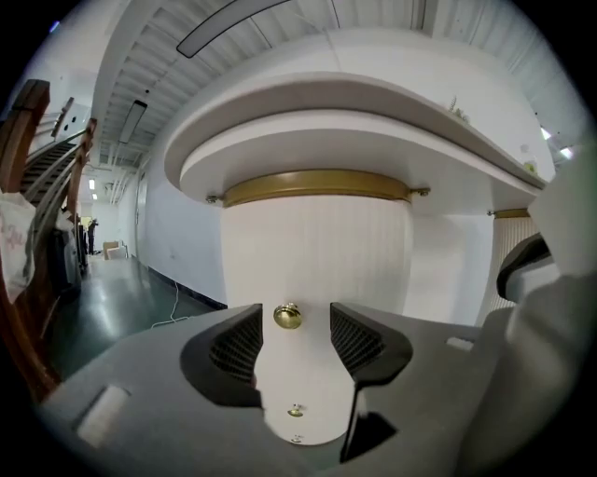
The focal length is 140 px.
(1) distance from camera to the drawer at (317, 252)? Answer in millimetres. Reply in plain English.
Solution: I'd estimate 121 mm.
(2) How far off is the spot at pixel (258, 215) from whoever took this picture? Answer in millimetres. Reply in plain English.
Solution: I'd say 132 mm.
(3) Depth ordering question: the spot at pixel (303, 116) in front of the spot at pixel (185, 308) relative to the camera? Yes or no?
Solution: Yes.
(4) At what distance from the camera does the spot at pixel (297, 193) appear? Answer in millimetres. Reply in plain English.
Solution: 121 mm or so.
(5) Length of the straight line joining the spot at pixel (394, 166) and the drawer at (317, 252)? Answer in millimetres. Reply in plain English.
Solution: 104 mm or so.
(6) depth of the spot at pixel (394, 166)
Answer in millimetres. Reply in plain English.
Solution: Close to 102 mm.
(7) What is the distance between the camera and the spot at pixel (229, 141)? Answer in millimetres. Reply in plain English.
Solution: I'd say 82 mm.
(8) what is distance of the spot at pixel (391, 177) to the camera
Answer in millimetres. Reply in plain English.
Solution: Looks like 125 mm.
